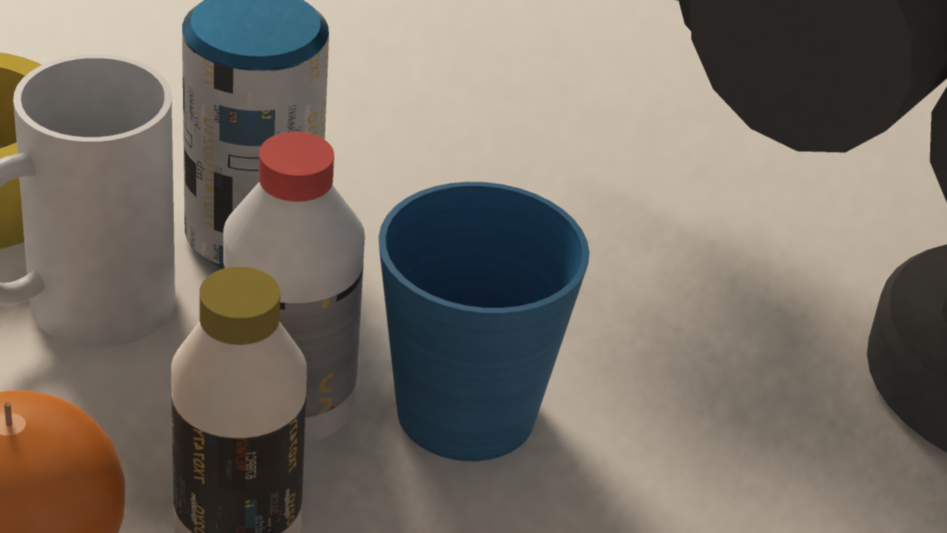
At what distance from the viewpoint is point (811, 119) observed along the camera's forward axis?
80.7 centimetres

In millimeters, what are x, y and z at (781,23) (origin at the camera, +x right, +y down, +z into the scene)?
(125, -98, 794)

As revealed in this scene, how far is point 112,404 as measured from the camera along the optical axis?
0.856m

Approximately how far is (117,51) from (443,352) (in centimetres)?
36.4

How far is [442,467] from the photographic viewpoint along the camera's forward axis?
0.842 metres

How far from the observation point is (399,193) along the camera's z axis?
0.993 m

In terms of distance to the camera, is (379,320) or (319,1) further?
(319,1)

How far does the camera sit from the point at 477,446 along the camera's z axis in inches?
33.01

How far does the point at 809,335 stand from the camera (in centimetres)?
93.1

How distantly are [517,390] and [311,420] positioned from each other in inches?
3.60

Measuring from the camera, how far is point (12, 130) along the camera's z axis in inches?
38.93

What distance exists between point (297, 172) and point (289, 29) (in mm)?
124

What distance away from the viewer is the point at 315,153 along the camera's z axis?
786 mm

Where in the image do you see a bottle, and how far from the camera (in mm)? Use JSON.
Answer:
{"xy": [307, 266], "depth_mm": 788}

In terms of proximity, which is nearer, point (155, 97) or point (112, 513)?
point (112, 513)

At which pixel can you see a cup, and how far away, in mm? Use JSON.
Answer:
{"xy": [474, 353], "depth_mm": 794}

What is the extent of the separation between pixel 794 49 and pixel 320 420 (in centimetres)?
25.3

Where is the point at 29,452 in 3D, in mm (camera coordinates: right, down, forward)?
(-164, 69, 724)

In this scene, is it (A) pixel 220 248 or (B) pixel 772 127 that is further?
(A) pixel 220 248
